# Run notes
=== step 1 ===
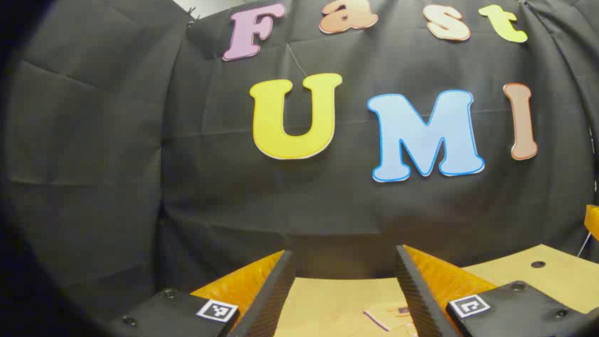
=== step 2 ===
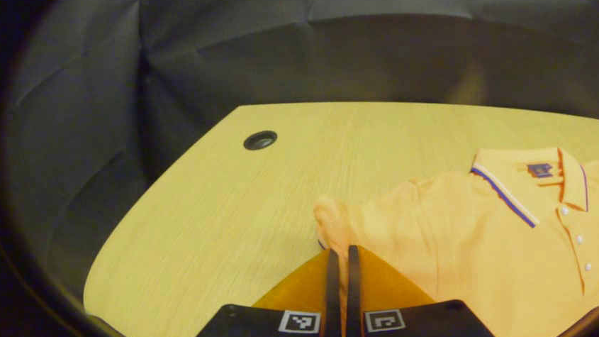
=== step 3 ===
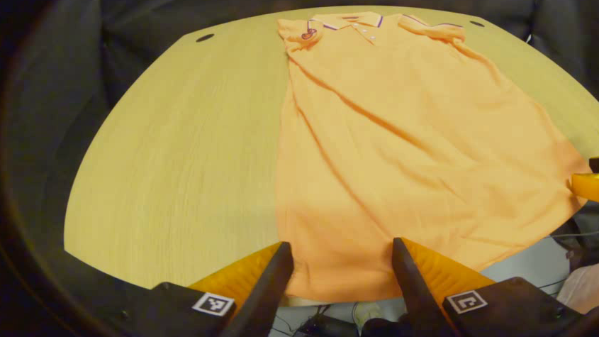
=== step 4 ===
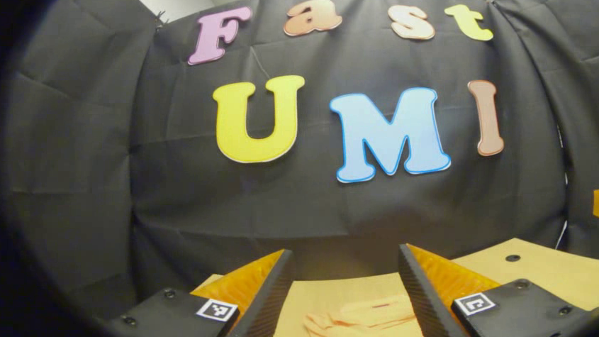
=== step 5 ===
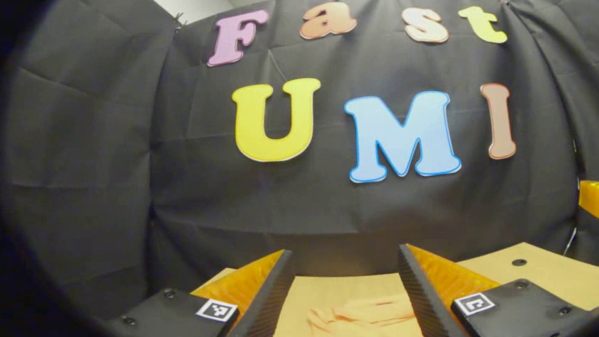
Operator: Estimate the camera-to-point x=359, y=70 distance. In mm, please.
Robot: 710 mm.
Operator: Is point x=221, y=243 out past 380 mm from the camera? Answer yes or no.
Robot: Yes.
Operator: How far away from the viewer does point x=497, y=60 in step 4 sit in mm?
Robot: 593 mm.
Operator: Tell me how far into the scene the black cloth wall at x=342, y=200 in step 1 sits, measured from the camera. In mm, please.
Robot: 697 mm.
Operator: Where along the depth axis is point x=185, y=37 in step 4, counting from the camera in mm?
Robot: 842 mm.
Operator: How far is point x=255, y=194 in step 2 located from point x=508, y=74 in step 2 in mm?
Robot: 494 mm.
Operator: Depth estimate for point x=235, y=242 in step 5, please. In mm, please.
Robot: 800 mm.
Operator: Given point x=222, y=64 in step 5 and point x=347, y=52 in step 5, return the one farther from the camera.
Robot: Point x=222, y=64 in step 5.
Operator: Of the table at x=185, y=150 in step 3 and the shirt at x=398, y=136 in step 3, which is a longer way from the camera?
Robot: The table.
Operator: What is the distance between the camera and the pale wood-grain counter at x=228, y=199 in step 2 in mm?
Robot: 244 mm.
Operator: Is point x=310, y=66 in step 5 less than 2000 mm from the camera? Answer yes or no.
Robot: Yes.
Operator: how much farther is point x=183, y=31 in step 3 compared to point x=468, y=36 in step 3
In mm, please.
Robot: 293 mm.
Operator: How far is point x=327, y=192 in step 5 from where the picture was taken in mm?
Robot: 731 mm.
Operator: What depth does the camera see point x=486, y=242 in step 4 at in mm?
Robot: 606 mm.
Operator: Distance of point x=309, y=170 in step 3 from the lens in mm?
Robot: 203 mm.
